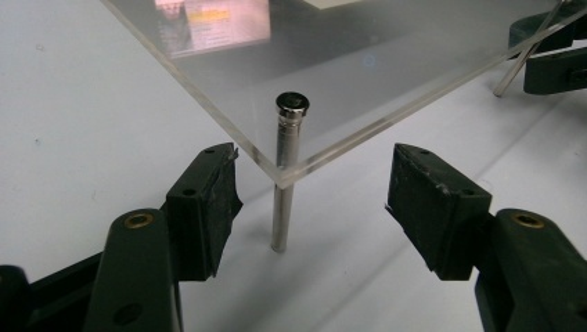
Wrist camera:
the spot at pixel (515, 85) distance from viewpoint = 25.1 cm
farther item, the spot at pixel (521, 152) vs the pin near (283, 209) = The spot at pixel (521, 152)
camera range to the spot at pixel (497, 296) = 6.6 cm
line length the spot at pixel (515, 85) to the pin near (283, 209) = 25.6 cm
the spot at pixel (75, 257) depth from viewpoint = 10.3 cm
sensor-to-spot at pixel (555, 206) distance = 17.8 cm
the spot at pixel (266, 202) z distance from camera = 13.3 cm
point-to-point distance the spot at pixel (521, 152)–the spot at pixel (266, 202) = 17.9 cm
